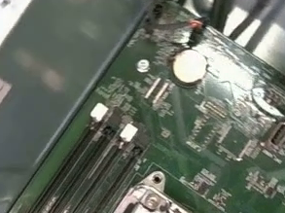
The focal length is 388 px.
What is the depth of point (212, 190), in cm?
23.3
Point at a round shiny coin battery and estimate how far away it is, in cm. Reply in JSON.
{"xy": [189, 68], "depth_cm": 23.0}
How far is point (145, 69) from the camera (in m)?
0.235
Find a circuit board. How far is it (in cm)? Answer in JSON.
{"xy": [255, 169], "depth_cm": 23.3}
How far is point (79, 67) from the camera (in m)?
0.191
